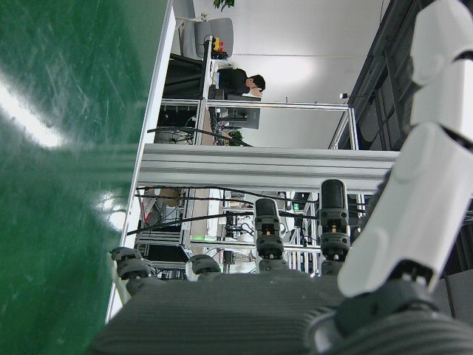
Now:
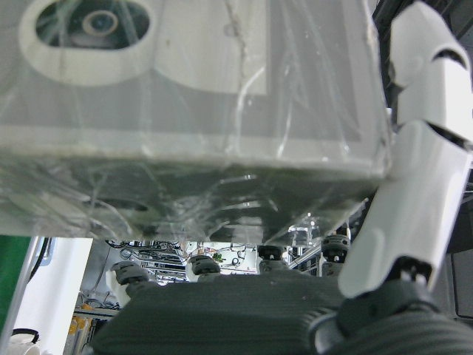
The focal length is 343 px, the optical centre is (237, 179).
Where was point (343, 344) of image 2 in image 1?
on the gripper
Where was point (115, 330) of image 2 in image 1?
on the gripper
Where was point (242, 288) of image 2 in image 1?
on the gripper
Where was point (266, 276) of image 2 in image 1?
on the gripper
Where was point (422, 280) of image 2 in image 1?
on the gripper
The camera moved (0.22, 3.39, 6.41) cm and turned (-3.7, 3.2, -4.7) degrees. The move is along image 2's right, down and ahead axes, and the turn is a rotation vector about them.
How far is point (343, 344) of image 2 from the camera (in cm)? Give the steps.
Match in image 1: it moves with the camera, so can't triangulate
Depth by eye ≈ 9.7 cm
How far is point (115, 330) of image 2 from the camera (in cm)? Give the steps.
Match in image 1: it moves with the camera, so can't triangulate
Depth by eye ≈ 10.7 cm
